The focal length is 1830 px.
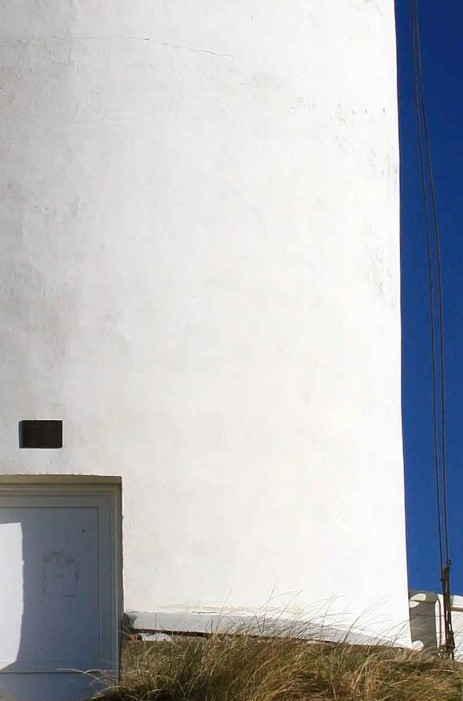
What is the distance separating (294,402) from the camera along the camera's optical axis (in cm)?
1421

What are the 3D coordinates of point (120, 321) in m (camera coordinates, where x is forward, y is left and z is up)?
(13.64, 0.83, 0.22)

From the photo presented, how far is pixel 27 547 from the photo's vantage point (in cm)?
1355

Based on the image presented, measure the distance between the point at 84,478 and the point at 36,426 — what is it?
526 mm

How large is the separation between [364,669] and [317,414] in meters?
3.35

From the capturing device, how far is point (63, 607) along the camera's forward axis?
532 inches

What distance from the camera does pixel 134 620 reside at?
43.4ft

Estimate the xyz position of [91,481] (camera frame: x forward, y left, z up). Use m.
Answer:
(13.59, 1.03, -0.97)

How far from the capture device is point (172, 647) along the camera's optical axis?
511 inches

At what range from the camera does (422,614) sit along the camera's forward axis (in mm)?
16242

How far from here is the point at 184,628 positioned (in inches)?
520

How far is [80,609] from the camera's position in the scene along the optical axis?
1352cm

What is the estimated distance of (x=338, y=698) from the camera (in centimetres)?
1083

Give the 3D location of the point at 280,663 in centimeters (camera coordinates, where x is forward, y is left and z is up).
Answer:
(1096, -28, -185)
